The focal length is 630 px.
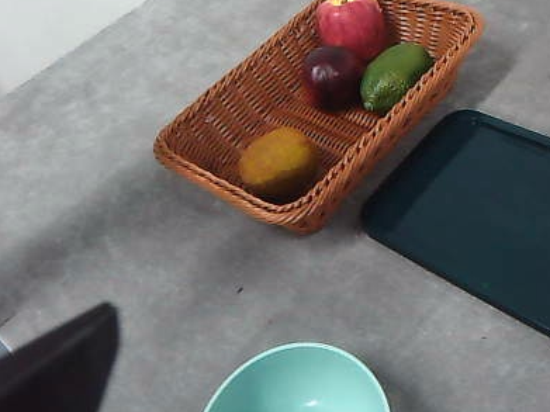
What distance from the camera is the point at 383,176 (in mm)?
558

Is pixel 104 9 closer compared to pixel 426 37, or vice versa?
pixel 426 37

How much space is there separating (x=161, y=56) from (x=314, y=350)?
0.494 metres

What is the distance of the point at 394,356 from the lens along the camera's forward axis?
44.9cm

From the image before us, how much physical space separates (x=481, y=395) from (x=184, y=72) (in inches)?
19.82

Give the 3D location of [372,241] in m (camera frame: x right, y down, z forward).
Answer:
(0.079, 0.029, 0.516)

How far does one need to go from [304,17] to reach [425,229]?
0.271 m

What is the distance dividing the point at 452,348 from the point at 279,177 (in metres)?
0.195

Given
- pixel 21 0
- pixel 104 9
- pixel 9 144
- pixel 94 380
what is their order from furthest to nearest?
pixel 104 9 → pixel 21 0 → pixel 9 144 → pixel 94 380

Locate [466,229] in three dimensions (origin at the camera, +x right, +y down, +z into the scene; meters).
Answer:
(0.151, 0.019, 0.490)

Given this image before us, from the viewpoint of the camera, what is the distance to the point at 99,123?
734 millimetres

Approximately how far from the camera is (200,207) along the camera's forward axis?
601 mm

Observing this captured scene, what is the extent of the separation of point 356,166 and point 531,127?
17.1 cm

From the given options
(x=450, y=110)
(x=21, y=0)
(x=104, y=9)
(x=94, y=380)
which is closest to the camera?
(x=94, y=380)

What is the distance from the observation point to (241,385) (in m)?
0.419

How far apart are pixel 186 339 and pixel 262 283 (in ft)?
0.235

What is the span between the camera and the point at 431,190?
0.526m

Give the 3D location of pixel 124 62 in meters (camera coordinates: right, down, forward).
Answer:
(-0.185, -0.178, 0.803)

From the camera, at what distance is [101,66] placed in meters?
0.810

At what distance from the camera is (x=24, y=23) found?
1476 millimetres

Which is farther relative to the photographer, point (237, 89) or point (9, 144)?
point (9, 144)

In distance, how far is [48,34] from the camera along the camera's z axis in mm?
1519

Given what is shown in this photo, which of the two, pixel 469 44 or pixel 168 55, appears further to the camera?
pixel 168 55
